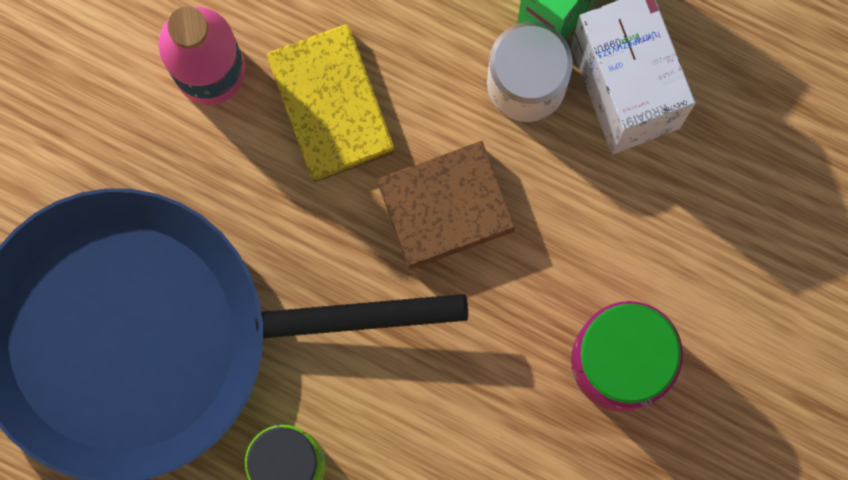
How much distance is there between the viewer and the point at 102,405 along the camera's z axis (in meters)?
2.576

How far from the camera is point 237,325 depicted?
2574 mm

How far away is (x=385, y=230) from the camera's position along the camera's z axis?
8.503ft

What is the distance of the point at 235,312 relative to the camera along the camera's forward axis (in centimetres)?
257.4

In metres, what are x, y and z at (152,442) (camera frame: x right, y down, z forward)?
(-0.223, 0.167, 2.573)

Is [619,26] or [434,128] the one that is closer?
[619,26]

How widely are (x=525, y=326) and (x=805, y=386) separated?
0.774 ft

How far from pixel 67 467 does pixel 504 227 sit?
40.5 cm

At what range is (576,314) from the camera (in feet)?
8.481

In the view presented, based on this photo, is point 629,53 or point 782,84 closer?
point 629,53

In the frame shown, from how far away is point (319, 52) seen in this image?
8.451 ft

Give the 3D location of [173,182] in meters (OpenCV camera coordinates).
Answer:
(-0.208, -0.048, 2.596)

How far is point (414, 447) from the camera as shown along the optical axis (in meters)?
2.576

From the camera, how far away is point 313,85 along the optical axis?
8.443 feet

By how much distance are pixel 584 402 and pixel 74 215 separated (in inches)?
17.58
